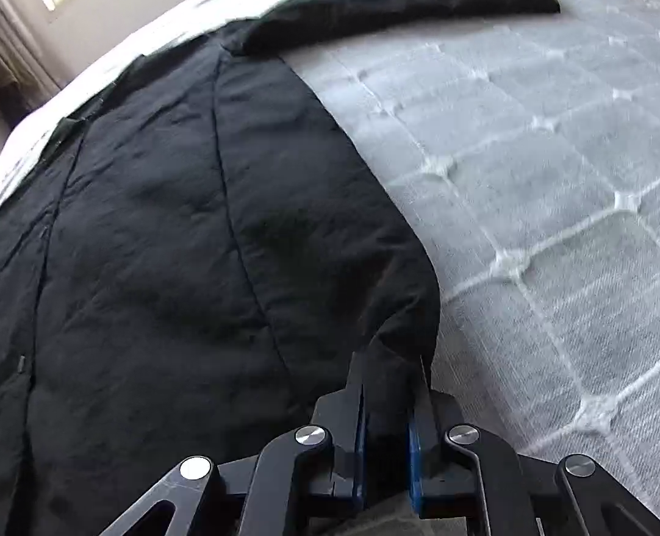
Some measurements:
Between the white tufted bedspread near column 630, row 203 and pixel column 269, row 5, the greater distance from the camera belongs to pixel column 269, row 5.
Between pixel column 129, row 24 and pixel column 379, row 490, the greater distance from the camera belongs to pixel column 129, row 24.
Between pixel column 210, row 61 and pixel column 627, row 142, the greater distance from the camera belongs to pixel column 210, row 61.
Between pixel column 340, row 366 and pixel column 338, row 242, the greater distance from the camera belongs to pixel column 338, row 242.
